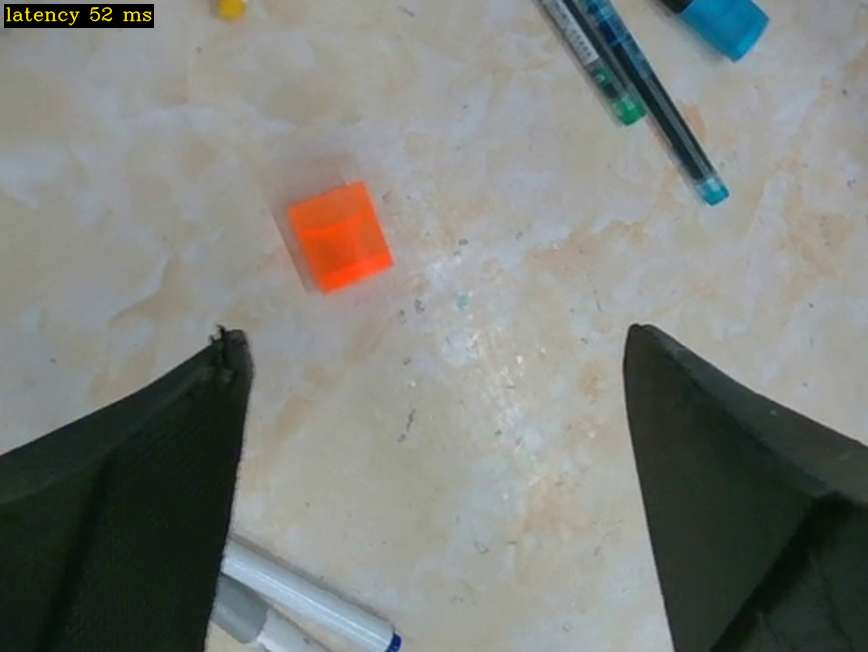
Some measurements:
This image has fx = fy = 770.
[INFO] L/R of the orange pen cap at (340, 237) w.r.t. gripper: left
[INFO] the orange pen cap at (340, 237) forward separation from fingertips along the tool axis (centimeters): 8.0
